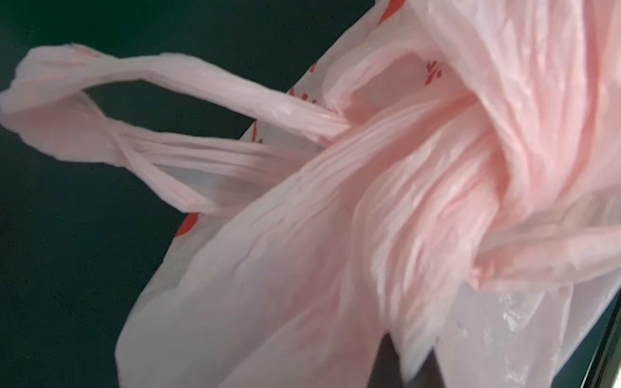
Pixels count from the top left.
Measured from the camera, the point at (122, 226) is 304 mm away.
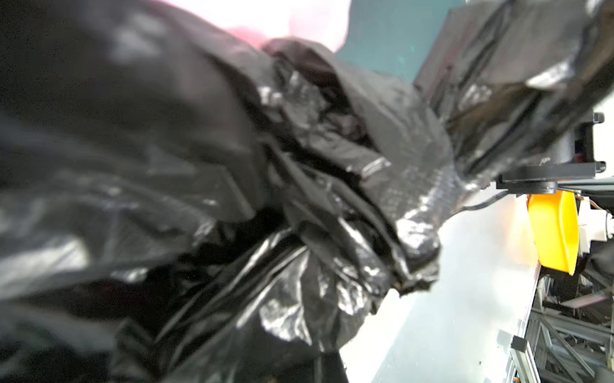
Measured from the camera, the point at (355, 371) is 252 mm away.
